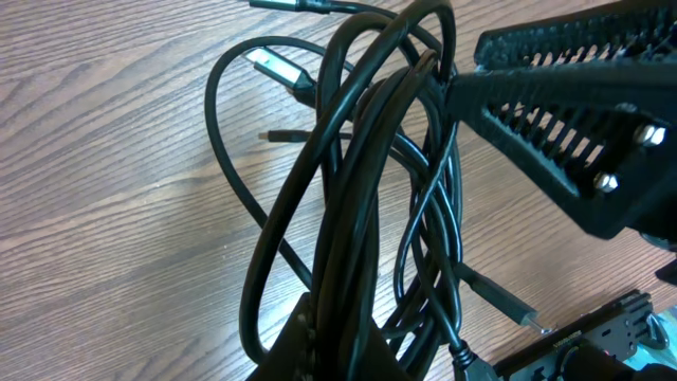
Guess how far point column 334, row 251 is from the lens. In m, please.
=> Around 0.082 m
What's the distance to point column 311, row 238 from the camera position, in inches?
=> Around 14.7 in
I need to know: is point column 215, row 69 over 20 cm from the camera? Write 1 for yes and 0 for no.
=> 1
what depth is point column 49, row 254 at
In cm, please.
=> Around 31.5 cm
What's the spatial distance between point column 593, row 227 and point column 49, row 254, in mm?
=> Around 412 mm
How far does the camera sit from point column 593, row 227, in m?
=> Around 0.123 m
